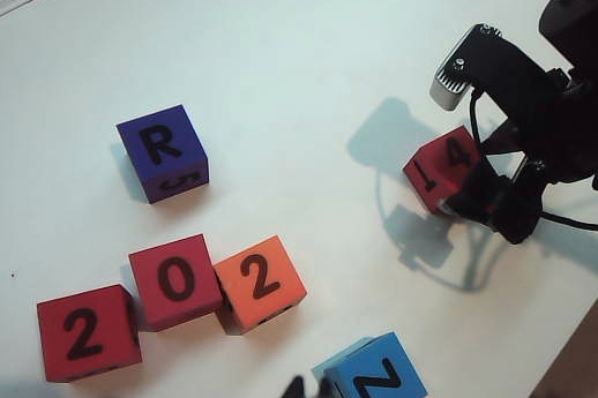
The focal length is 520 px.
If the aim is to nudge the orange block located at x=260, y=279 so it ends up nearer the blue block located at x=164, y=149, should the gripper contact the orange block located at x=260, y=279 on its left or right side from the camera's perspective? Right.
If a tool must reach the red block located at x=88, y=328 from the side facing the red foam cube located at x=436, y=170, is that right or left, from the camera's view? Right.
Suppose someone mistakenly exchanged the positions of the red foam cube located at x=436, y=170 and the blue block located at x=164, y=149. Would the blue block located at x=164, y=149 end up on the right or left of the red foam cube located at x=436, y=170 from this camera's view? Right.
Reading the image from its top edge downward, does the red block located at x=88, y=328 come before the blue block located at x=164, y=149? No.
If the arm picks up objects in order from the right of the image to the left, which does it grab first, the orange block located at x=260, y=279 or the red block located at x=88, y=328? The orange block.
